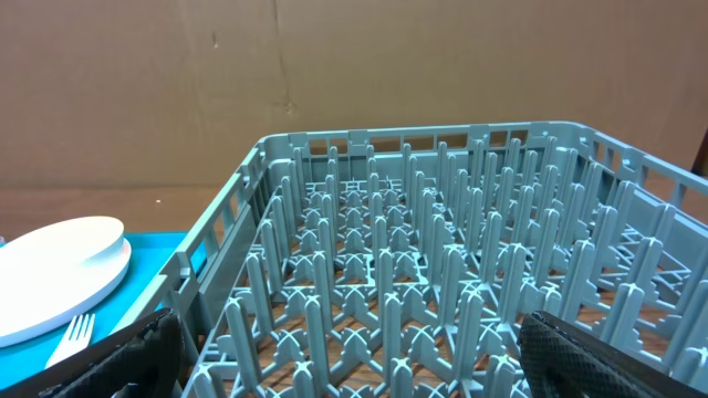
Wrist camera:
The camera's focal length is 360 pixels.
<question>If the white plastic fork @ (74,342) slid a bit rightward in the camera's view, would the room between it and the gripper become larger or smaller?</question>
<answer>Smaller</answer>
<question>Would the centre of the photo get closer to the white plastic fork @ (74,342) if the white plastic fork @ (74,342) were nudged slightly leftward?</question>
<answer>No</answer>
